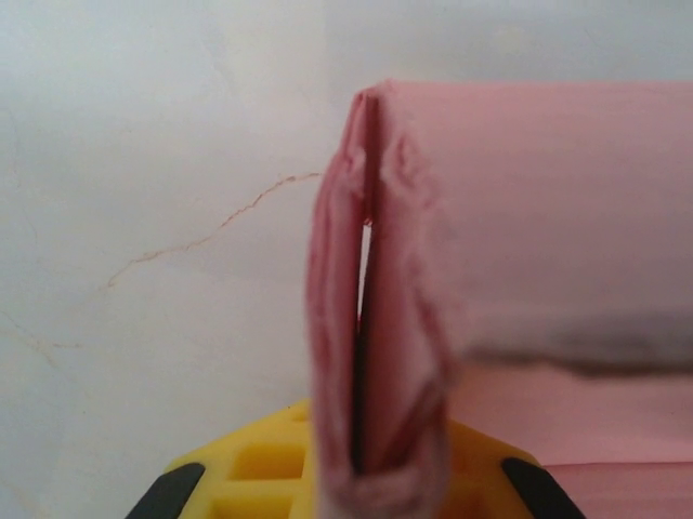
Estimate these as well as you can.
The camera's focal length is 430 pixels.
Operator: What three-part shift, in the hand's frame, reaches the thin crack at (x=292, y=178) (inches)?
Robot: 0.8 inches left, 1.4 inches up, 2.6 inches forward
